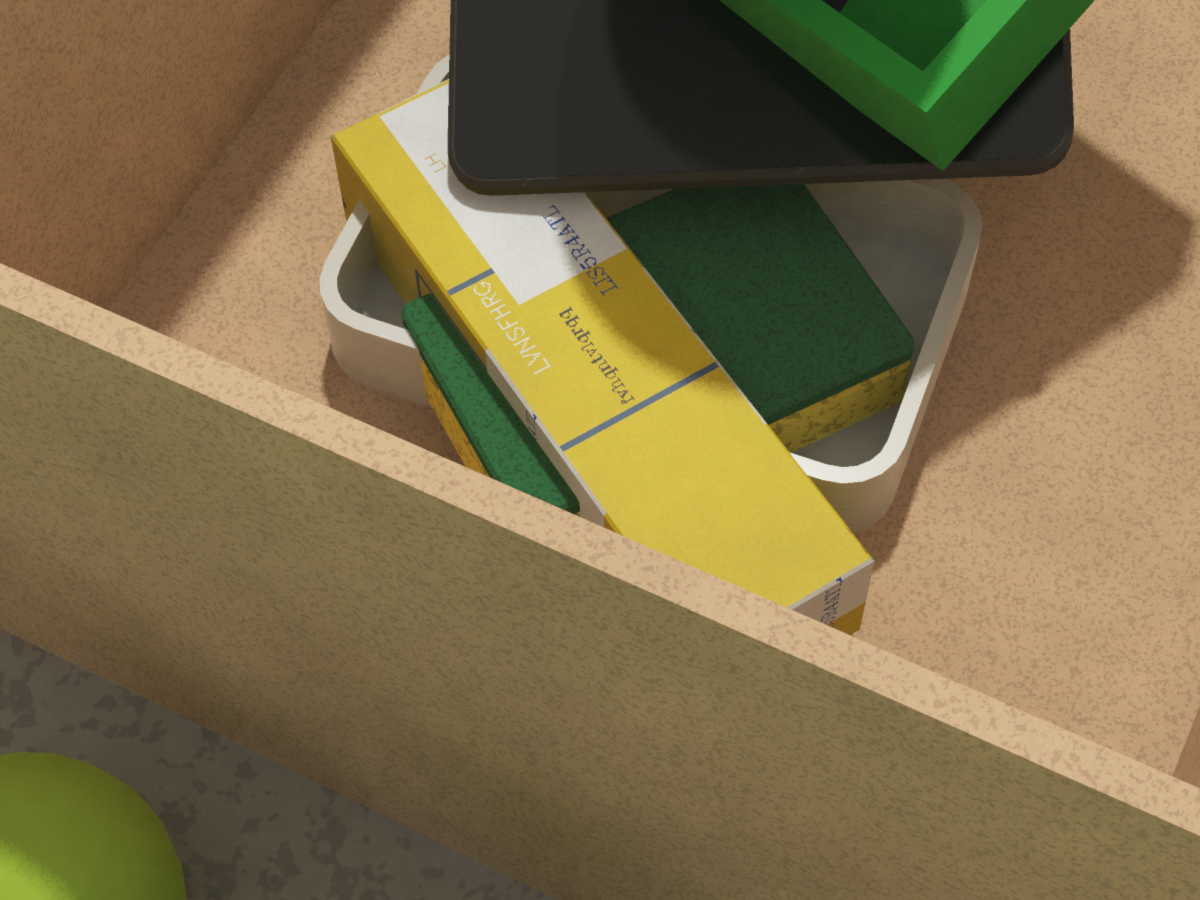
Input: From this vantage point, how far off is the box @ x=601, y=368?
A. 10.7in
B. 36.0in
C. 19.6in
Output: C
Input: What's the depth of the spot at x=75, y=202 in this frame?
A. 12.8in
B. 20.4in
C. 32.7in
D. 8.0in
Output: B
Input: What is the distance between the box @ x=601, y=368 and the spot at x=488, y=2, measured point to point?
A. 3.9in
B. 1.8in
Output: A
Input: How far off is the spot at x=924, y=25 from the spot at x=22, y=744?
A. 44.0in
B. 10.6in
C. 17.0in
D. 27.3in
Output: B
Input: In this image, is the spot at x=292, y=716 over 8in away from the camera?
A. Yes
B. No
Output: A
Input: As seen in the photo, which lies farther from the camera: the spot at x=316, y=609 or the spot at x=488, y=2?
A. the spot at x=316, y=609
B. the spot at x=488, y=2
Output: B
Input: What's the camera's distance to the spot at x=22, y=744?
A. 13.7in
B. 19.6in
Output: B
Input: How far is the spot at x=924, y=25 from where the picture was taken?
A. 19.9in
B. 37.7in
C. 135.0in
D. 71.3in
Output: A
